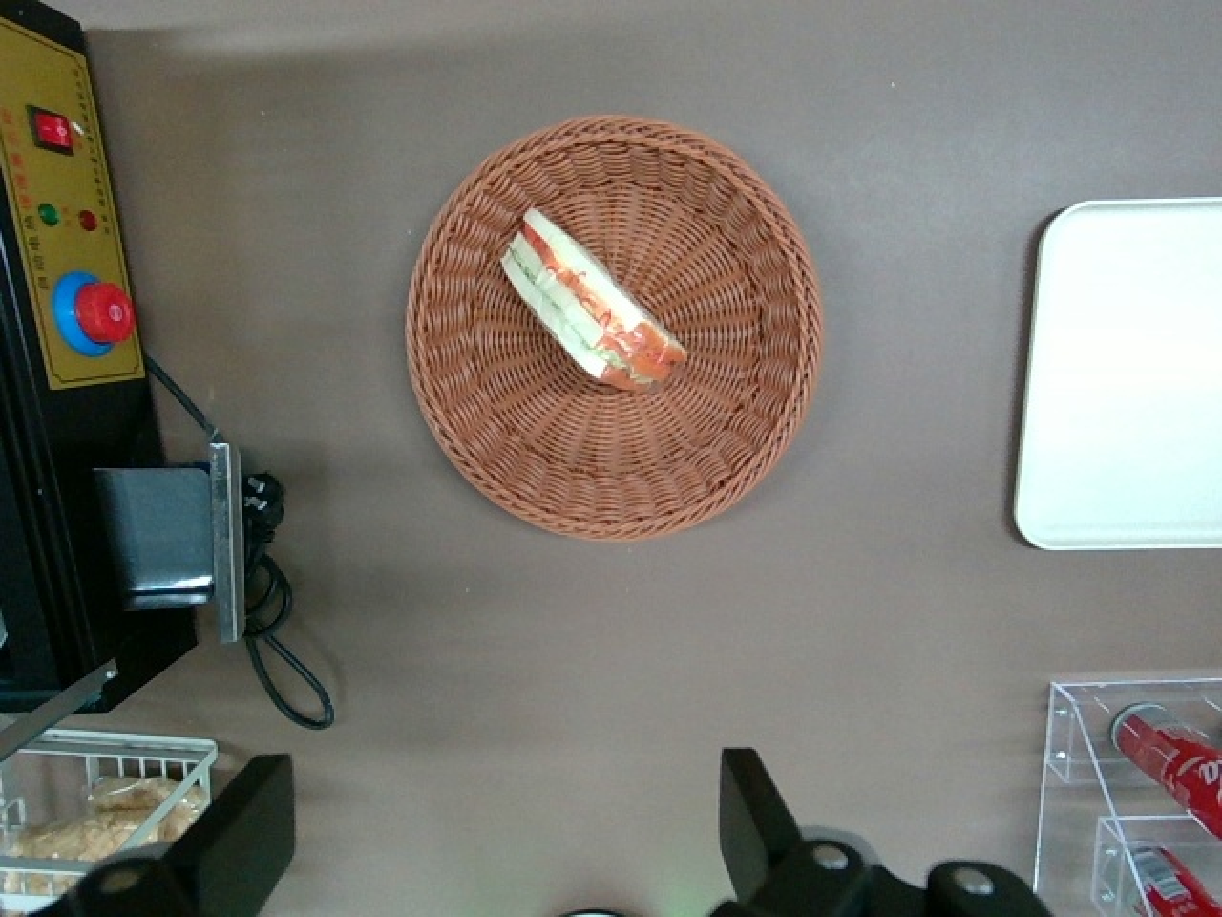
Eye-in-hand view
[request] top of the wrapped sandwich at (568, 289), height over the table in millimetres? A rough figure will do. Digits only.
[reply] 124
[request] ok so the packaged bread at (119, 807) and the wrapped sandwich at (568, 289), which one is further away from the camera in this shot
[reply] packaged bread
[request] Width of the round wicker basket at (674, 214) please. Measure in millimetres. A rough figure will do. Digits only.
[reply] 288
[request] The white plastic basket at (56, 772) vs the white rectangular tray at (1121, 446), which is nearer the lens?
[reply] white rectangular tray
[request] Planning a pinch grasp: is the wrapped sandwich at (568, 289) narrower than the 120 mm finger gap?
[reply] yes
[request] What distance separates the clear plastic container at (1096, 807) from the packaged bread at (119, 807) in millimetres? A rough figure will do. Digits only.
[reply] 846
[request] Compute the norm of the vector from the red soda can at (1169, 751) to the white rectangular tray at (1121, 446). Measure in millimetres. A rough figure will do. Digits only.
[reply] 238
